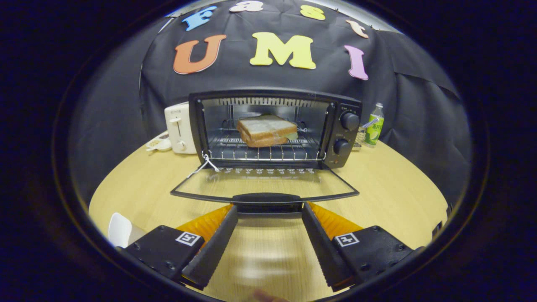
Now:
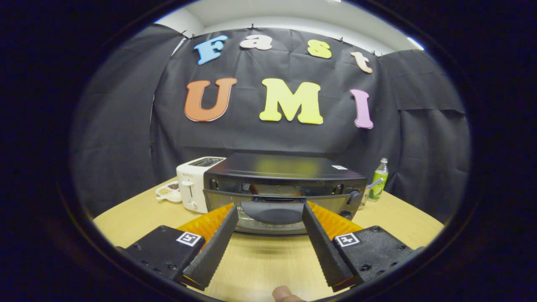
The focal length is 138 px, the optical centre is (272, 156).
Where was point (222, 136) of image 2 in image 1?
[212, 84]
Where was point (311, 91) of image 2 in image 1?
[303, 42]
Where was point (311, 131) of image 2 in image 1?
[304, 74]
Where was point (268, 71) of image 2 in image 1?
[258, 27]
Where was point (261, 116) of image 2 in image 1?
[251, 61]
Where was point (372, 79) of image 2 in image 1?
[368, 43]
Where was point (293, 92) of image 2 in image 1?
[284, 42]
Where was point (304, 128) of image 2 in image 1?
[296, 72]
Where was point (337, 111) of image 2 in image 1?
[330, 60]
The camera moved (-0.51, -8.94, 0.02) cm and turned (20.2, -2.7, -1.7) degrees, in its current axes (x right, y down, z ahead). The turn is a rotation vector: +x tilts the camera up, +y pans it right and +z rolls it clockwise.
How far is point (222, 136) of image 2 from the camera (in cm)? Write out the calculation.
In image 1: (212, 84)
Lens distortion: too large to triangulate
Depth ≈ 67.6 cm
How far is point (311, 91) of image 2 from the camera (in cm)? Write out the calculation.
In image 1: (303, 42)
Lens distortion: too large to triangulate
Depth ≈ 70.5 cm
